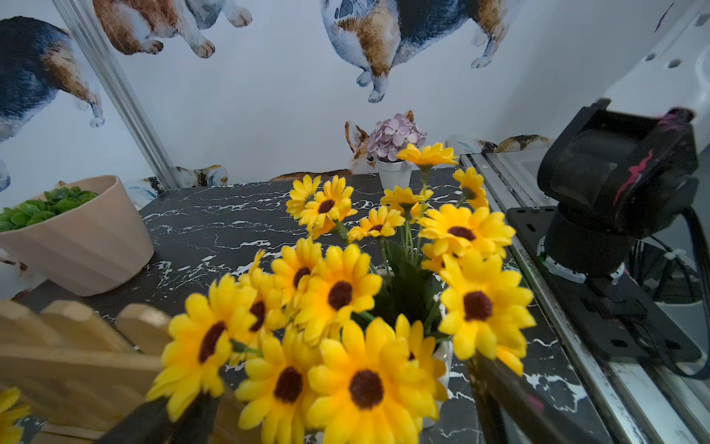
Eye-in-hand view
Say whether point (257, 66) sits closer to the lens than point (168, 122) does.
yes
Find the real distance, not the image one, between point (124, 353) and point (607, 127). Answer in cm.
34.7
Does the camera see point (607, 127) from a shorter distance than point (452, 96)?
yes
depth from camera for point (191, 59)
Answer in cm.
50.2
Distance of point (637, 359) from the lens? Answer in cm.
20.0
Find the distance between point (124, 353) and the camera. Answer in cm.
10.5
